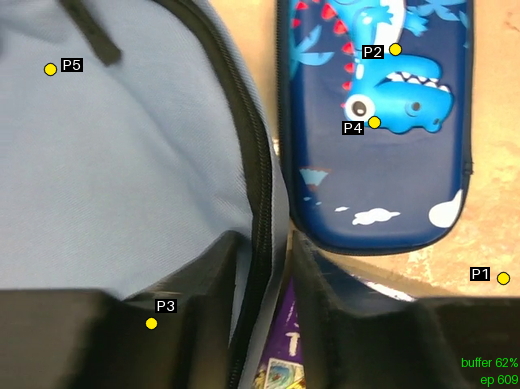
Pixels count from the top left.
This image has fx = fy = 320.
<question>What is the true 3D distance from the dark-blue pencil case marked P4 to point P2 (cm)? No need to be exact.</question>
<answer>approx. 4 cm</answer>
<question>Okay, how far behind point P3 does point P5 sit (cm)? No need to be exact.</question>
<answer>approx. 14 cm</answer>
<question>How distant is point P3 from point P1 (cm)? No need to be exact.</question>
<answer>approx. 24 cm</answer>
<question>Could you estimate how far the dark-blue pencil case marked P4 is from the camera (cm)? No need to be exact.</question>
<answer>approx. 16 cm</answer>
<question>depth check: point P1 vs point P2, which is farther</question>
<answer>point P1</answer>
